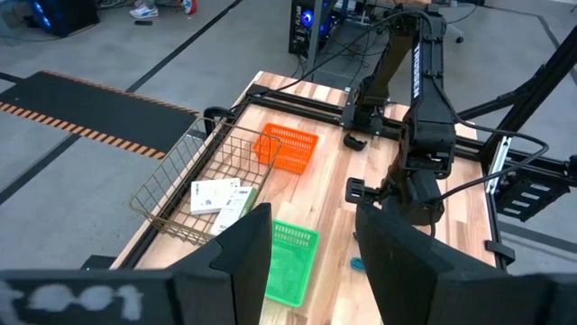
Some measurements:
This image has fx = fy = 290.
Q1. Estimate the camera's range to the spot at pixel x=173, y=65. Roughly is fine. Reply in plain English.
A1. The depth at the spot at pixel x=173, y=65 is 2.6 metres.

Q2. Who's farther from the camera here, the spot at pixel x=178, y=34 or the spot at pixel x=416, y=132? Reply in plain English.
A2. Seen from the camera, of the spot at pixel x=178, y=34 and the spot at pixel x=416, y=132 the further one is the spot at pixel x=178, y=34.

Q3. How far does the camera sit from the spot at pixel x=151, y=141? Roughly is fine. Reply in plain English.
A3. Looking through the camera, the spot at pixel x=151, y=141 is about 1.9 metres away.

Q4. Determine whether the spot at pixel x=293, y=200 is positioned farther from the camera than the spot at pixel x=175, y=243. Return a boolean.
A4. true

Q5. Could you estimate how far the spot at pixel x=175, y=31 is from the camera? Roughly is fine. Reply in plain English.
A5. The depth of the spot at pixel x=175, y=31 is 3.0 metres.

